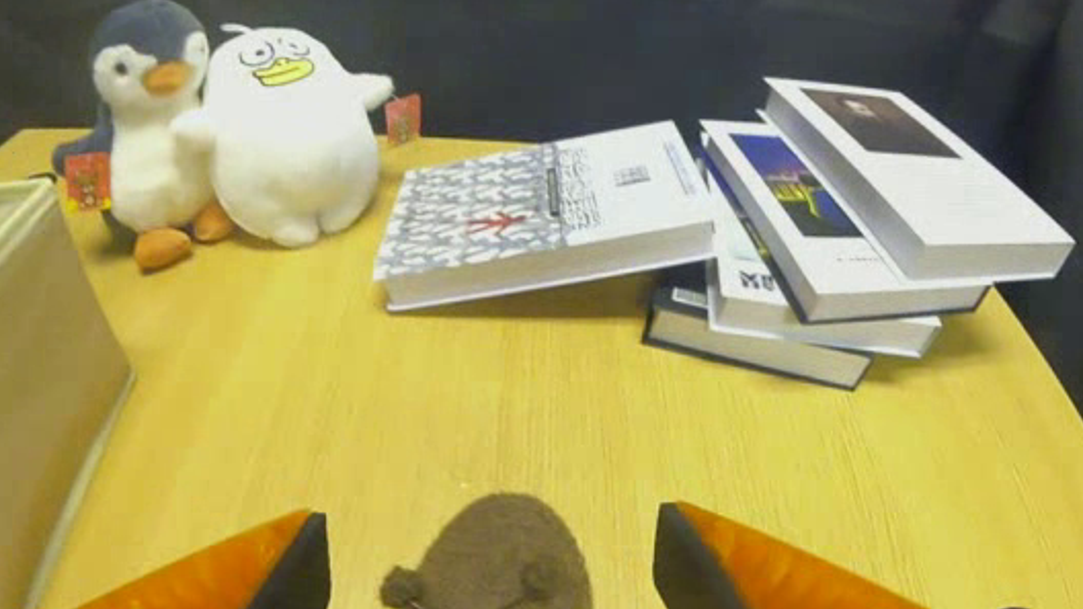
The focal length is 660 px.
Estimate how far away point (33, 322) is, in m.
0.290
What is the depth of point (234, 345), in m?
0.435
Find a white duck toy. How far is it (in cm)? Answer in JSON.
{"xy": [284, 117], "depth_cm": 47.6}
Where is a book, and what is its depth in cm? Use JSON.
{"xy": [577, 210], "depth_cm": 46.0}
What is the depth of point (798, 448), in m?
0.364
